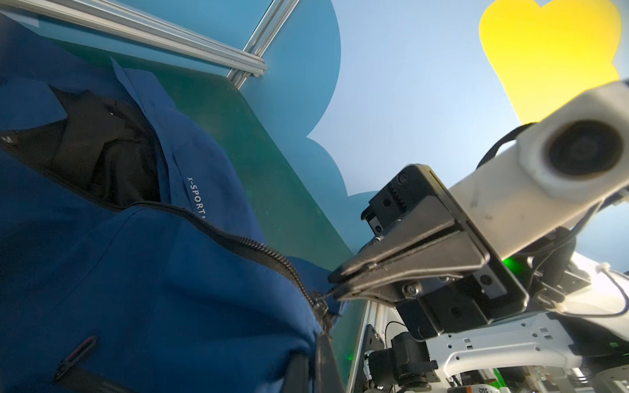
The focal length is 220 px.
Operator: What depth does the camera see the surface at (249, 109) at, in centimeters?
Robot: 64.6
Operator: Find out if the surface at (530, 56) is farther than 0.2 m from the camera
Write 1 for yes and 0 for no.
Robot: 1
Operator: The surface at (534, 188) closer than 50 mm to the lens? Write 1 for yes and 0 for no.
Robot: 0
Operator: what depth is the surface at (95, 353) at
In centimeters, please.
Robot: 16.8
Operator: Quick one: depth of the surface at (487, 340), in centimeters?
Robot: 35.9
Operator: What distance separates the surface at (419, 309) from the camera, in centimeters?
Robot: 14.3
